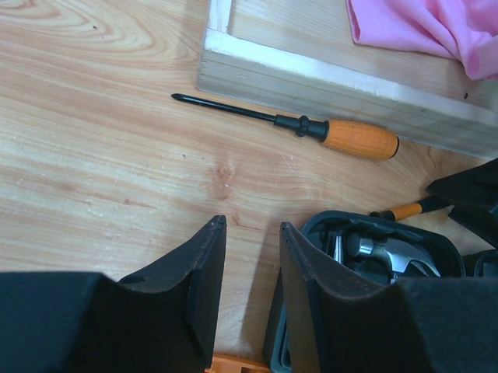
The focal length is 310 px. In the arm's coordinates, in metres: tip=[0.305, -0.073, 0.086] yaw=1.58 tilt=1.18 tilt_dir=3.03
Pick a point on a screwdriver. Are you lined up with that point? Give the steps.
Screwdriver: at (286, 121)
Spot straight below the gripper: (224, 243)
Error right in the image ≈ 0.041 m
Error up in the image ≈ 0.095 m
Image right, in the arm's axes = (cos(yaw), sin(yaw)) = (cos(1.58), sin(1.58)) = (-0.009, 1.000)
Image up, in the arm's axes = (-sin(yaw), cos(yaw)) = (-1.000, -0.009)
Move = error right × image right + error up × image up = 0.041 × (-0.009, 1.000) + 0.095 × (-1.000, -0.009) = (-0.095, 0.040) m
Goal = tip + move = (0.305, -0.073) + (-0.095, 0.040) = (0.210, -0.033) m
Distance to move = √((-0.095)² + 0.040²) = 0.103 m
Lined up (within 0.02 m)? 0.103 ≥ 0.02, so no
